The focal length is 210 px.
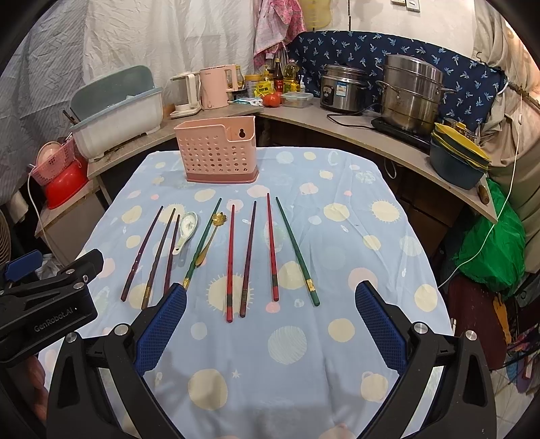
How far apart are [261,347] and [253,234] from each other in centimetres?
19.5

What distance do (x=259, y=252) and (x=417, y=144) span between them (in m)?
0.774

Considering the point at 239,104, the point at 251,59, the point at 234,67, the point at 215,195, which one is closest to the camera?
the point at 215,195

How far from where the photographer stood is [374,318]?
8.4cm

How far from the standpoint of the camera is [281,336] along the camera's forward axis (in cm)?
23.3

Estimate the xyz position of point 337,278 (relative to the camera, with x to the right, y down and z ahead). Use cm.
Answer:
(9.8, 7.5, 29.3)

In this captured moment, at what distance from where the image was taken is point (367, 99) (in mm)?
1032

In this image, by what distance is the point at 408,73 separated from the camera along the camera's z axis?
1.621 feet

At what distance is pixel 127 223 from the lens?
1.275 ft

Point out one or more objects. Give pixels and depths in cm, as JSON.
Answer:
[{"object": "blue polka-dot tablecloth", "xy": [338, 236], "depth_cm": 34.6}]

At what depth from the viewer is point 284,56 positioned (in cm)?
109.8

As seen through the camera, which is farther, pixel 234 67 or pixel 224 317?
pixel 234 67

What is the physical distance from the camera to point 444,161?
456 millimetres

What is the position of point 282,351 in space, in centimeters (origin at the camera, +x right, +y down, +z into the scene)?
(1.3, 14.8, 21.9)

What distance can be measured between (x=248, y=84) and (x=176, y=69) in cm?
44.4

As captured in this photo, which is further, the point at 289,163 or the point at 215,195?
the point at 289,163

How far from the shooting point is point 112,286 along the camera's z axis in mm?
272

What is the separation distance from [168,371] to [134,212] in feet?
1.183
